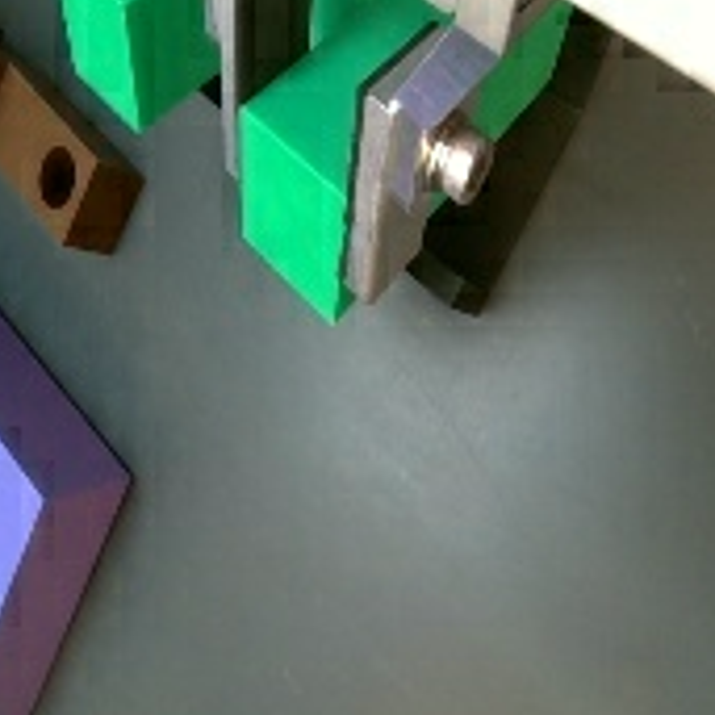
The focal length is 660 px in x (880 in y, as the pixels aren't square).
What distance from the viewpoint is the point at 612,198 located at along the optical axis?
0.700 ft

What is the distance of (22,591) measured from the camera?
231mm

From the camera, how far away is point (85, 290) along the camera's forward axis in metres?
0.278

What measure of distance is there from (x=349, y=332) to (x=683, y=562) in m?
0.117

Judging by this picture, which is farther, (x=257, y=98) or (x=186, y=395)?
(x=186, y=395)

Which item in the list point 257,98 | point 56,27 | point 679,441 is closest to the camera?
point 257,98

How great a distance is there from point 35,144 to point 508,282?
0.614 feet

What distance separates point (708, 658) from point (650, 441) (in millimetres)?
49

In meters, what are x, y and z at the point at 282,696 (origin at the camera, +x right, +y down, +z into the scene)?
(-0.029, 0.096, 0.248)

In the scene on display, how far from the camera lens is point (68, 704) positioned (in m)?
0.280

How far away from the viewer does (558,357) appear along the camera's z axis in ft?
0.717

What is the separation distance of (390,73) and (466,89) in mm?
13

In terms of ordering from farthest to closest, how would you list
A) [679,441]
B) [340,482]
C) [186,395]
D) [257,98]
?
[186,395] → [340,482] → [679,441] → [257,98]

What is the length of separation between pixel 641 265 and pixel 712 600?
76 millimetres

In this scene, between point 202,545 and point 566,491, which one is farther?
point 202,545

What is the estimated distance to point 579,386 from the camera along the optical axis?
21.7 centimetres

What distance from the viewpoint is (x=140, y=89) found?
174 mm

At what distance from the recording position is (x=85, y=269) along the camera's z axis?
10.95 inches

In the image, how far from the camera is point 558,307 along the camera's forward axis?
21.8cm

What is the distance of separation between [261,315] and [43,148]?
0.102 meters

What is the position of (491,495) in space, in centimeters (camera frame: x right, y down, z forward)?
(4.3, 3.4, 22.5)

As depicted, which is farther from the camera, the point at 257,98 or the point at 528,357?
the point at 528,357

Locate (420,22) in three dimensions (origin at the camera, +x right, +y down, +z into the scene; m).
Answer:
(0.016, -0.063, 0.166)
